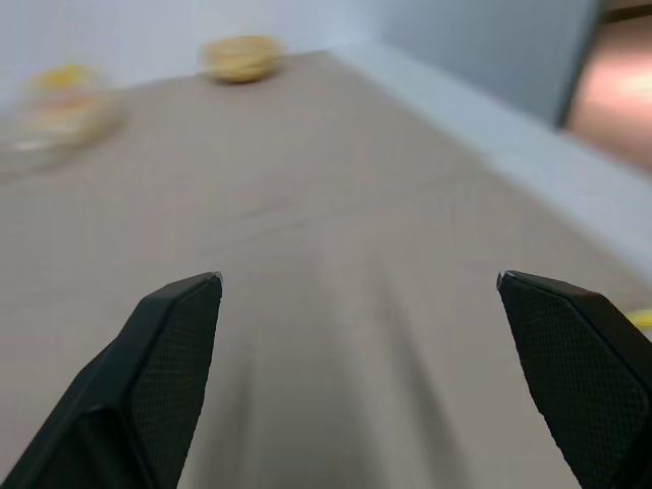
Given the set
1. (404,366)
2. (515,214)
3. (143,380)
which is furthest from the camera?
(515,214)

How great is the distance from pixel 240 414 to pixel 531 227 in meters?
0.194

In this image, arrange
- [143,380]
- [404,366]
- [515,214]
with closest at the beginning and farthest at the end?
[143,380] → [404,366] → [515,214]

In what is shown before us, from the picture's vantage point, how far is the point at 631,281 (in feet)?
0.662

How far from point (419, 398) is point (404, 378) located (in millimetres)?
11

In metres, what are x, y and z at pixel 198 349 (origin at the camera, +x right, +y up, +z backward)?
(-0.025, -0.022, -0.082)

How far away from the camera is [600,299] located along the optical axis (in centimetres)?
7.6

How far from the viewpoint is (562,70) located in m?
0.842

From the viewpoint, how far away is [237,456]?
150 mm

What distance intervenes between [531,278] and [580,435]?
0.033 meters

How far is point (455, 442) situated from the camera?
0.483 ft

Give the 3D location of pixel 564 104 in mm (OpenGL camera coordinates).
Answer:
(546, 313, -894)

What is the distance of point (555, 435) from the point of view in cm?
7.9

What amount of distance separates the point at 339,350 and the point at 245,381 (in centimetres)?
4.4

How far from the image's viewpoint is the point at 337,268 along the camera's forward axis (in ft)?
0.747

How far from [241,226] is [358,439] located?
159 millimetres

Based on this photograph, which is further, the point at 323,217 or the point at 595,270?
the point at 323,217

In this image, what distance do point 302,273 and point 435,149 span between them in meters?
0.173

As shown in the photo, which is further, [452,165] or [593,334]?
[452,165]

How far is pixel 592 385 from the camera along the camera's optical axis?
68 mm

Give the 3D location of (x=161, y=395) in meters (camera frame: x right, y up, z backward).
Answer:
(-0.026, -0.025, -0.066)

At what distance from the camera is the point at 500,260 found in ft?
0.723
